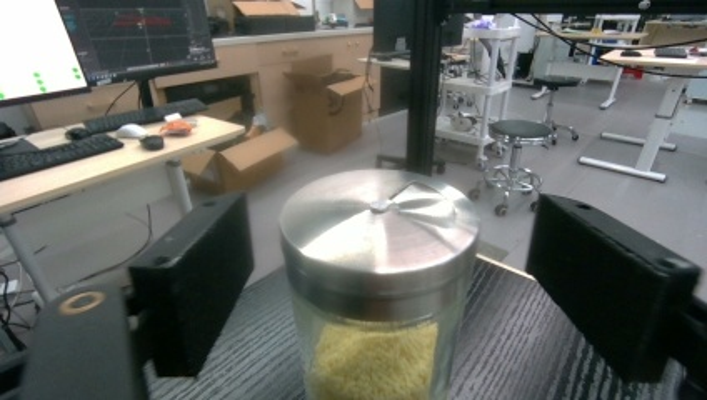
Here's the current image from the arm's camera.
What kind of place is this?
It looks like a lab or workshop with desks, monitors and cardboard boxes.

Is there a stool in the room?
Yes, there is a stool with a dark round seat in the background.

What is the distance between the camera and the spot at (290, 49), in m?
2.59 meters

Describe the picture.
A glass container of yellow grains with a shiny metal top stands on a dark ridged surface between two black gripper fingers, with a cluttered workspace behind it.

